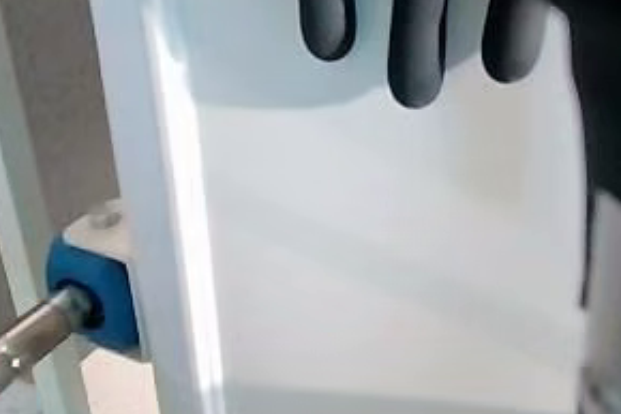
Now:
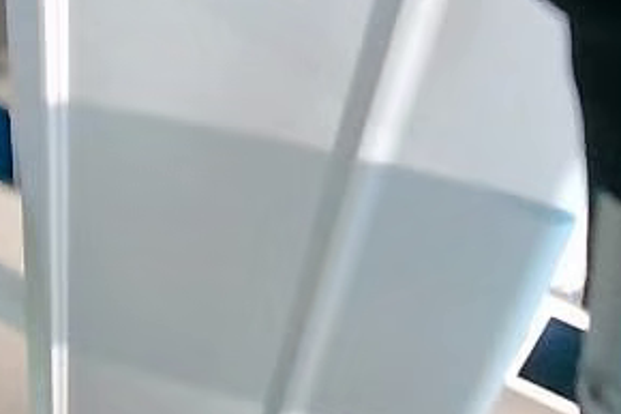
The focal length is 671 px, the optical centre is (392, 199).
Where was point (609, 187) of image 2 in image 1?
on the gripper
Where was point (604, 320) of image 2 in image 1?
on the gripper
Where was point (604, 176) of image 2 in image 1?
on the gripper
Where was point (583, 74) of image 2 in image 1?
on the gripper
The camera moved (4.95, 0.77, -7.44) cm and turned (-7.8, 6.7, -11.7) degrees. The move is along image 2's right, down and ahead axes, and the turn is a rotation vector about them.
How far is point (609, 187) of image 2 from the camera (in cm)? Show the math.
Same point in image 1: it moves with the camera, so can't triangulate
Depth by eye ≈ 6.6 cm
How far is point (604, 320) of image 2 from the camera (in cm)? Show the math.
Same point in image 1: it moves with the camera, so can't triangulate
Depth by eye ≈ 7.5 cm
